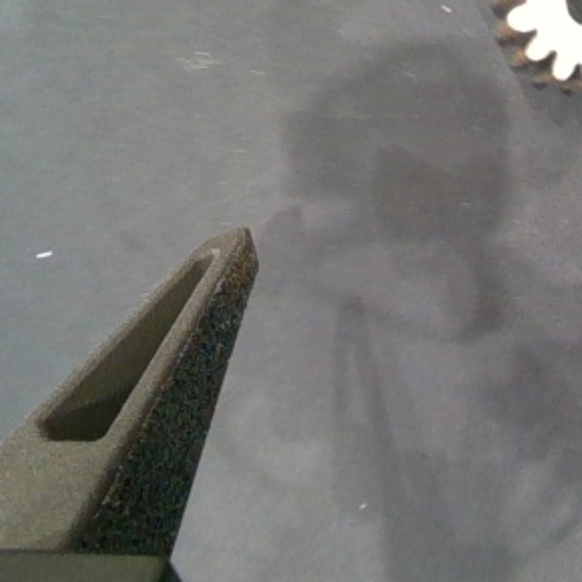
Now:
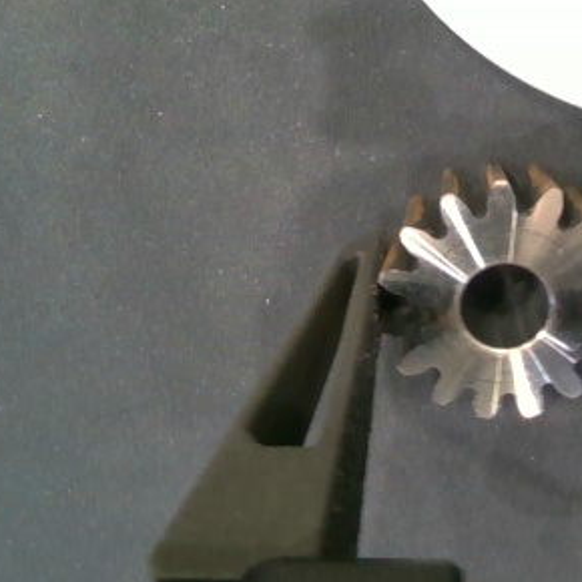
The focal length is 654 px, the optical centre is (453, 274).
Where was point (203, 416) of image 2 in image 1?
[370, 98]
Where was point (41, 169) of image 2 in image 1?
out of view
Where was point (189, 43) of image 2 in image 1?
out of view
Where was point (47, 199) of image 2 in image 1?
out of view
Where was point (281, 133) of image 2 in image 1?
out of view
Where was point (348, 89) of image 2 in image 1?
out of view
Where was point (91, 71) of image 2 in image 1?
out of view
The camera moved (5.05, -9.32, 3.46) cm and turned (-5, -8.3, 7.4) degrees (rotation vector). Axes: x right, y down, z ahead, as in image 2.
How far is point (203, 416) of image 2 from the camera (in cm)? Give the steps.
In image 1: (370, 98)
Lens distortion: small
Corrected for the turn = (370, 98) rotated by (5, 8.3, -7.4) degrees = (438, 44)
Disparity in y = 44 − 416 = -372 px
Pixels from centre = 44 − 274 = -230 px
Depth = (focal length × move down − pixels from centre × move ahead) / disparity = (654 × (-9.32) − (-230) × 3.46) / (-372) = (-6095.28 − (-795.8)) / (-372) = -5299.48 / (-372) = 14.2 cm
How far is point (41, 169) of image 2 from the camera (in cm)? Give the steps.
In image 1: out of view, so can't triangulate
Depth ≈ 12.3 cm
